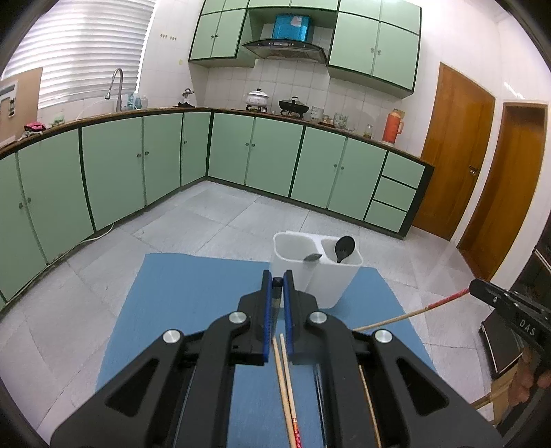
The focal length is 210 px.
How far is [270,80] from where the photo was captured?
201.6cm

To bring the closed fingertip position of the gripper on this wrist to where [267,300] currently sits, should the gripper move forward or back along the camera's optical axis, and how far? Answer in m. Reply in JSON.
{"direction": "back", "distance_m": 0.036}

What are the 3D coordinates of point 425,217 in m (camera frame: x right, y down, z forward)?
(1.832, -0.108, 2.138)

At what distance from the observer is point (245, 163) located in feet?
6.572

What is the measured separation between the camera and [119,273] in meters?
0.901

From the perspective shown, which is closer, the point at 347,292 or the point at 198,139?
the point at 347,292

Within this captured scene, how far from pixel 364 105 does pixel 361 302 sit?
7.120 ft

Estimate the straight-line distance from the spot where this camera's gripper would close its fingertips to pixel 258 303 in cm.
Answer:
4.0

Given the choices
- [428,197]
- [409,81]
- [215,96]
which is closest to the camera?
[409,81]

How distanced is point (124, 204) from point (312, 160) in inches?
61.48

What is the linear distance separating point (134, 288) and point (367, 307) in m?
0.480

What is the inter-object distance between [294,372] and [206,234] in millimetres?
1233

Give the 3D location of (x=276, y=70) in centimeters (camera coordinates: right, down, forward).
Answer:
(-1.0, -177.4, 194.3)

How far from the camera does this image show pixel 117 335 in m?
0.236

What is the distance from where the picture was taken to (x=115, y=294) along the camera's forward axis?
30.97 inches

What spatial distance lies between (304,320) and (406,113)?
247.6 centimetres

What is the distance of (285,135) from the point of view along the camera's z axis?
5.756 feet

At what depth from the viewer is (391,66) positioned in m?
1.229

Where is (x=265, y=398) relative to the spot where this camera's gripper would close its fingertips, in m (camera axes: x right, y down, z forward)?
(-0.015, 0.203, 0.090)

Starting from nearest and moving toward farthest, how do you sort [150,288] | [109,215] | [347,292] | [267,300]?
[267,300] → [150,288] → [347,292] → [109,215]

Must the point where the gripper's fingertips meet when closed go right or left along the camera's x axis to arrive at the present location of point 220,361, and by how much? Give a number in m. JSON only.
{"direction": "left", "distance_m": 0.018}

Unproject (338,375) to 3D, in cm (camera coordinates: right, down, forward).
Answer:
(1.8, 4.5, 5.0)

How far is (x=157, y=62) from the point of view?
4.481 feet

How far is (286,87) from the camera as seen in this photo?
79.13 inches

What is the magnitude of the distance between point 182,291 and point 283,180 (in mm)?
1717

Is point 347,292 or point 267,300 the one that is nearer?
point 267,300

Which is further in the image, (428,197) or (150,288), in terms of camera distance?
(428,197)
